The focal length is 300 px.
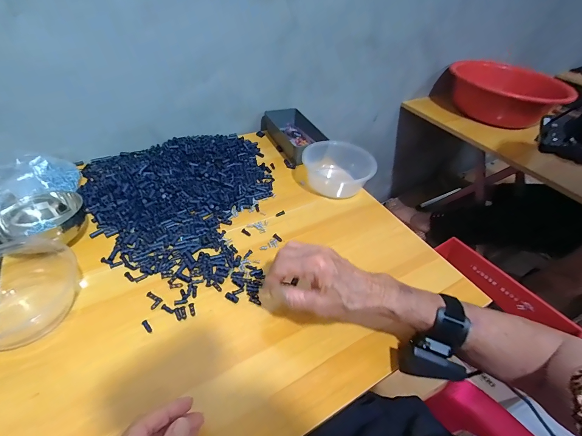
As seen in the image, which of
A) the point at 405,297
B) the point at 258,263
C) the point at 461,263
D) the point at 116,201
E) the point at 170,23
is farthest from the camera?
the point at 461,263

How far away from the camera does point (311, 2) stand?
640mm

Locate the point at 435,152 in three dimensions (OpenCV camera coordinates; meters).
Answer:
(0.722, -0.327, 1.479)

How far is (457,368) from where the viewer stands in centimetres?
34.8

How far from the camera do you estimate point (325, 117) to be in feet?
2.844

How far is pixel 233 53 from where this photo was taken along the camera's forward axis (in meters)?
0.642

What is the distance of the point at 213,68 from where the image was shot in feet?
2.155

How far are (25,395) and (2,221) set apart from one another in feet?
0.755

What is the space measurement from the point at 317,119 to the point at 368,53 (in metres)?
0.213

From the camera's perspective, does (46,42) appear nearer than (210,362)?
No

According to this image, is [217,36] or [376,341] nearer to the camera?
[376,341]

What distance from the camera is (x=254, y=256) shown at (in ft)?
1.522

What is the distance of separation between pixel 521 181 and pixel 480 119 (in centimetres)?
39.5

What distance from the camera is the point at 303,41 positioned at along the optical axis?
0.699 m

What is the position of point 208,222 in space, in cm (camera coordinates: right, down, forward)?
(-13.8, 0.7, 50.2)

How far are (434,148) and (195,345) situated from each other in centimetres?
146.1

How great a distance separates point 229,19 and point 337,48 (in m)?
0.280

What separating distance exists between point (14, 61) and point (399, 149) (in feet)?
5.139

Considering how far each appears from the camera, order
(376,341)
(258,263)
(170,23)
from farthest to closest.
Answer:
(170,23) > (258,263) > (376,341)

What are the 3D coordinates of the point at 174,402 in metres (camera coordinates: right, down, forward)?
(-0.106, 0.168, 0.278)

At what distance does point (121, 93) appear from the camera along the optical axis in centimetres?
63.0

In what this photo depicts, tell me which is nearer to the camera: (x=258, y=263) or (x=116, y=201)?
(x=258, y=263)

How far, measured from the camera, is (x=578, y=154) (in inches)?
31.07
